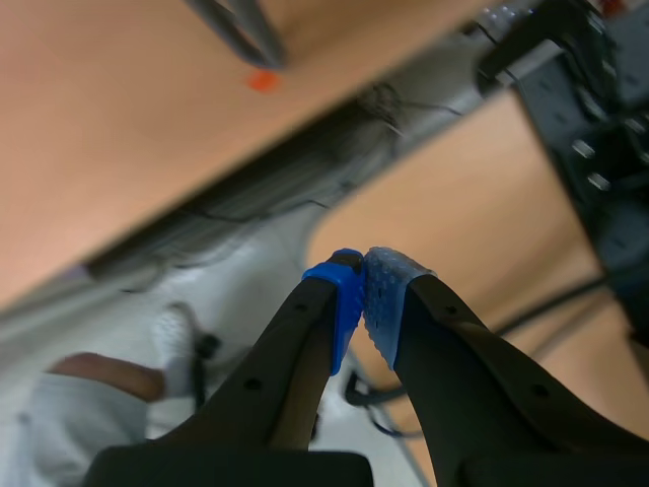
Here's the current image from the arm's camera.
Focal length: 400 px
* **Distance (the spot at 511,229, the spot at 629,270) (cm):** 9.3
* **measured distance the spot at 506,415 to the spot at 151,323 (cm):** 133.4
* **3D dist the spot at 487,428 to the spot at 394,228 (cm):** 30.5
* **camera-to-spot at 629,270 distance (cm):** 31.4
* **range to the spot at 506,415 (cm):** 6.5
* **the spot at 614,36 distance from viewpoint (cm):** 31.8
